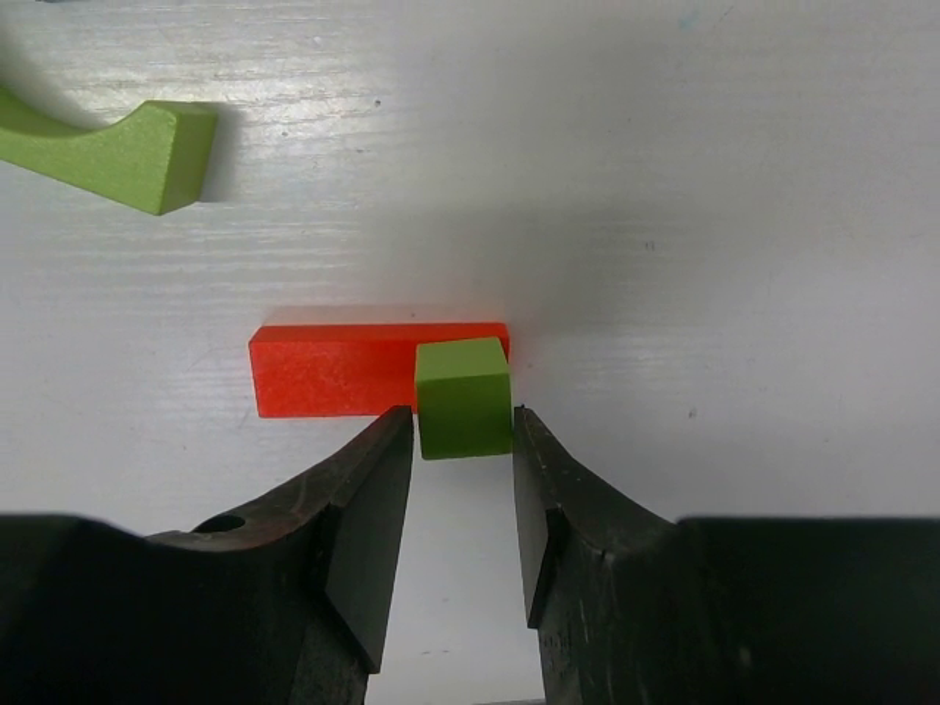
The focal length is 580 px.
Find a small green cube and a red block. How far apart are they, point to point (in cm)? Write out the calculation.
Small green cube: at (461, 375), depth ≈ 14.7 cm
Red block: at (312, 370), depth ≈ 16.9 cm
Offset across the image ≈ 4.5 cm
Depth offset = 16.9 − 14.7 = 2.2 cm
Straight-line distance = √(offset across the image² + depth offset²) = √(4.5² + 2.2²) = 5.0 cm
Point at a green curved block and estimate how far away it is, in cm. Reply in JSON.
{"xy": [144, 162], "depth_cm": 13.3}
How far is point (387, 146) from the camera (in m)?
0.159
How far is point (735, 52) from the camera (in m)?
0.156
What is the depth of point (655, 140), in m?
0.164
